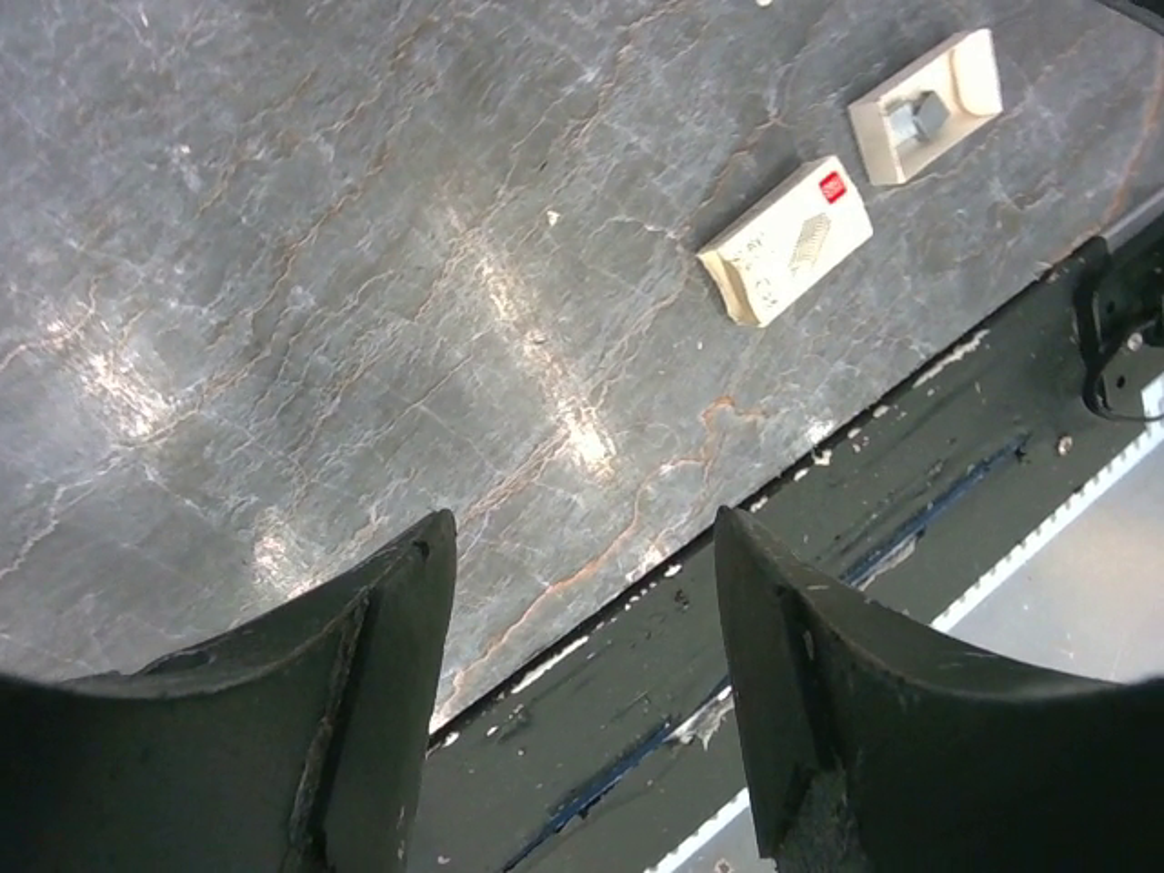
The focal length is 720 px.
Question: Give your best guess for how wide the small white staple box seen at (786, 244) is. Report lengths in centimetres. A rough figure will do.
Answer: 3 centimetres

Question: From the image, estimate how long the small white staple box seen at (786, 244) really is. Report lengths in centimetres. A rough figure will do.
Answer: 6 centimetres

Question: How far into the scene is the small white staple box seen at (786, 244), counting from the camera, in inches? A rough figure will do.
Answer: 9 inches

